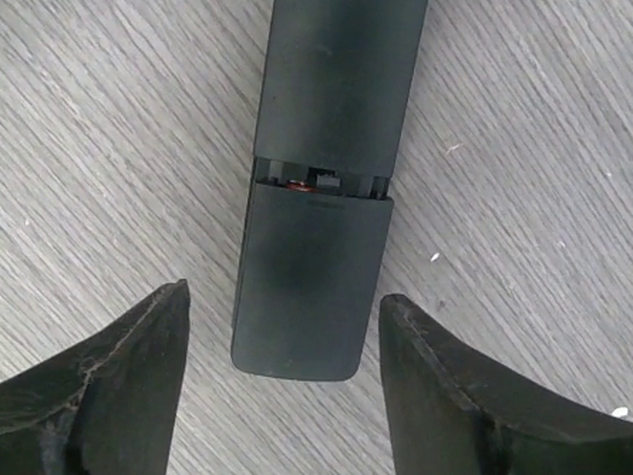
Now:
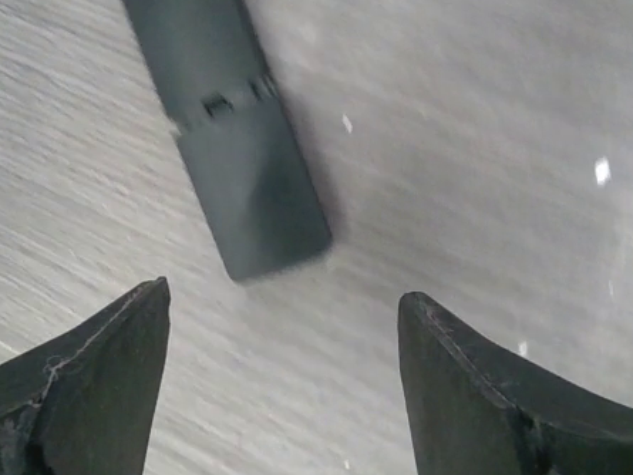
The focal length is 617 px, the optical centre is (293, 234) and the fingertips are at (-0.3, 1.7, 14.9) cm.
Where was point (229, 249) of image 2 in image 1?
[245, 323]
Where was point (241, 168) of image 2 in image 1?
[304, 242]
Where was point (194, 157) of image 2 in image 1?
[264, 211]
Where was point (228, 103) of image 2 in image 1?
[337, 176]
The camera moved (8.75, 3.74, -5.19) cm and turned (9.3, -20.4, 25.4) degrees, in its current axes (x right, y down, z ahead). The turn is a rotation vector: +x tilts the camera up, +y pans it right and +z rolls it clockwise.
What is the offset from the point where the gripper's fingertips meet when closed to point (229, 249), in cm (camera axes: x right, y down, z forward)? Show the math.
Same point in image 1: (245, 323)
Lens distortion: small
Corrected for the turn = (245, 323) rotated by (-9.3, 20.4, -25.4) degrees = (536, 395)
Shift in x = 536 - 229 = 307 px
Pixels from centre = 536 - 293 = 243 px
Depth = (focal length * move right - pixels from centre * move ahead) / shift = (617 * 8.75 - 243 * (-5.19)) / 307 = (5398.75 - (-1261.17)) / 307 = 6659.92 / 307 = 21.7 cm
Right of the camera = (x - centre x) * depth / focal length = (229 - 293) * 21.7 / 617 = -2.3 cm
Down from the camera = (y - centre y) * depth / focal length = (249 - 234) * 21.7 / 617 = 0.5 cm
Offset = (right, down, depth) - fingertips = (-2.3, 0.5, 21.7) - (-0.3, 1.7, 14.9) = (-2.0, -1.2, 6.8) cm
If I closed now, would that point be between the fingertips? no
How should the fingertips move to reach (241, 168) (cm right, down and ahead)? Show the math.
Same point in image 1: (304, 242)
Lens distortion: small
Corrected for the turn = (304, 242) rotated by (-9.3, 20.4, -25.4) degrees = (556, 288)
Shift in x = 556 - 241 = 315 px
Pixels from centre = 556 - 293 = 263 px
Depth = (focal length * move right - pixels from centre * move ahead) / shift = (617 * 8.75 - 263 * (-5.19)) / 315 = (5398.75 - (-1364.97)) / 315 = 6763.72 / 315 = 21.5 cm
Right of the camera = (x - centre x) * depth / focal length = (241 - 293) * 21.5 / 617 = -1.8 cm
Down from the camera = (y - centre y) * depth / focal length = (168 - 234) * 21.5 / 617 = -2.3 cm
Offset = (right, down, depth) - fingertips = (-1.8, -2.3, 21.5) - (-0.3, 1.7, 14.9) = (-1.5, -4.0, 6.6) cm
If I closed now, would that point be between the fingertips? no
